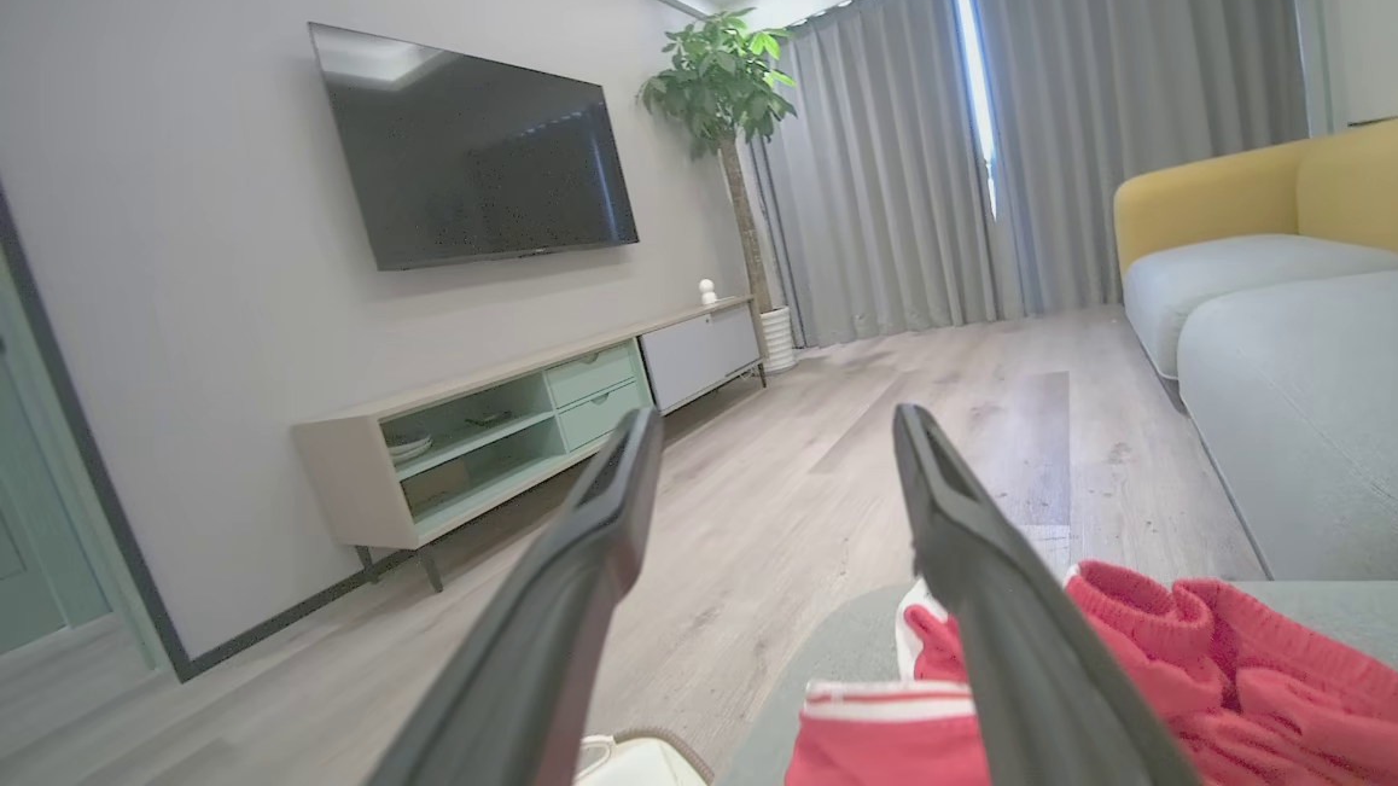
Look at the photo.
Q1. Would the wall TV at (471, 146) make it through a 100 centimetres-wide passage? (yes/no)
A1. Yes

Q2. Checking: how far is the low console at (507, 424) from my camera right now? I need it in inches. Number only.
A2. 74.1

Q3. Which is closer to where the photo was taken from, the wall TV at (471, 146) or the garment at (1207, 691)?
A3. garment

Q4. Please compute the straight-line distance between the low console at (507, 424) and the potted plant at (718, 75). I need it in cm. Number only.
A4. 208.4

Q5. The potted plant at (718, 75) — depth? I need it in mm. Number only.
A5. 2970

